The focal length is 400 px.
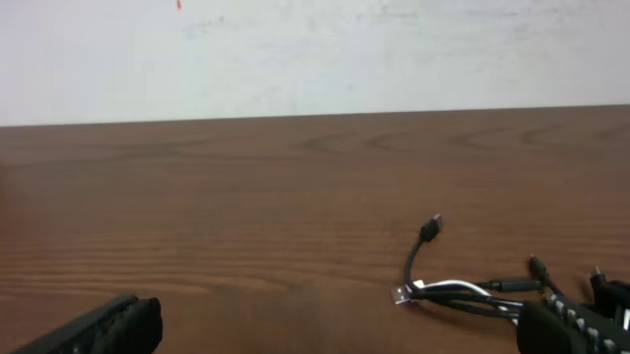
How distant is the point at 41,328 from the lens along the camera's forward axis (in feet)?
1.000

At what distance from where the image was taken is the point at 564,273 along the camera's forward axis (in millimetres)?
309

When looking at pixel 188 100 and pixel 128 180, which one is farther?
pixel 188 100

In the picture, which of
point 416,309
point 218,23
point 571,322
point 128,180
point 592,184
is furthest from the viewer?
point 218,23

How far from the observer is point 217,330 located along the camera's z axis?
0.957ft

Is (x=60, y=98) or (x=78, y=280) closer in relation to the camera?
(x=78, y=280)

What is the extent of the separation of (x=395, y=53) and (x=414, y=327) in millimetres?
398

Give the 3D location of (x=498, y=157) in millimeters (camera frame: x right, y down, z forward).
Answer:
(223, -23, 469)

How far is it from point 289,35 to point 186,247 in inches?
12.84

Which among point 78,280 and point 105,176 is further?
point 105,176

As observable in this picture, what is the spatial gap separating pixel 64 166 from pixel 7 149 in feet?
0.410

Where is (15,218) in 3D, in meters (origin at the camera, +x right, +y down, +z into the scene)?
(-0.308, 0.042, 0.432)

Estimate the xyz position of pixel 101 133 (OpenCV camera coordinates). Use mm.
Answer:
(-310, -64, 604)

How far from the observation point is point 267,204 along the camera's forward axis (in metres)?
0.422

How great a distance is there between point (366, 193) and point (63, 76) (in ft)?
1.576

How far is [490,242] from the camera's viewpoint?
347 mm

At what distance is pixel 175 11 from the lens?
54.5 cm

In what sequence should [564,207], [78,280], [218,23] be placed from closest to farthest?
[78,280]
[564,207]
[218,23]

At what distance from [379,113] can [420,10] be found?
0.505 feet

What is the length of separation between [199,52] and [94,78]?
16.4 cm

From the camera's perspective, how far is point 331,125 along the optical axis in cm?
57.6

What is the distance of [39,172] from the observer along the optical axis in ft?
1.681

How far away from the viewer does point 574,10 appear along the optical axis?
0.517m
